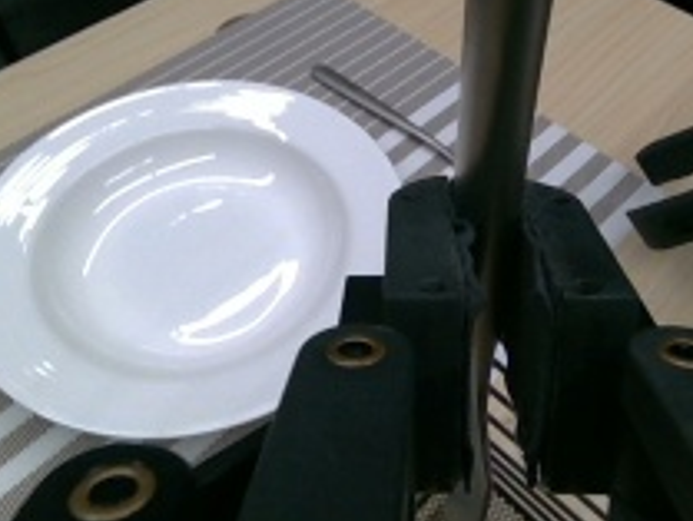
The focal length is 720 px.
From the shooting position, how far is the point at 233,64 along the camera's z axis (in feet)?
1.579

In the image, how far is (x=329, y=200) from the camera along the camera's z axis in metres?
0.384

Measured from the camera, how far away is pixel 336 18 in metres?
0.508

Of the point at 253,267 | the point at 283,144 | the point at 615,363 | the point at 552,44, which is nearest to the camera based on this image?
the point at 615,363

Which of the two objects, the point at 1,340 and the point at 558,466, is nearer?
the point at 558,466

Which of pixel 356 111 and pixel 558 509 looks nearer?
pixel 558 509

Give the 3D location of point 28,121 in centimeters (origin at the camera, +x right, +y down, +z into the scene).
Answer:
(-19.3, -8.6, 45.5)

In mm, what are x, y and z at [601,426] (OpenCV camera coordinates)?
(29, 19, 81)

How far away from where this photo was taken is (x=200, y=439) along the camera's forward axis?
332mm

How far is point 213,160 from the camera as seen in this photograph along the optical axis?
16.17 inches

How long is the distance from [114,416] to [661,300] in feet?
0.876

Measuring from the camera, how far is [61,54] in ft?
1.615

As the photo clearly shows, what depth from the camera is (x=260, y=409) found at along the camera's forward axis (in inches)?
11.88

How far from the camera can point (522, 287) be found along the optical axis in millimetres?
92

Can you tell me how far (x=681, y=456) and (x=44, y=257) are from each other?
35.2 centimetres

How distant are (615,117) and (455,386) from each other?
1.351 ft

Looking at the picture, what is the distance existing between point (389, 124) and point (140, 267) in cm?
17.0

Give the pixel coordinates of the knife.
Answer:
(512, 8)
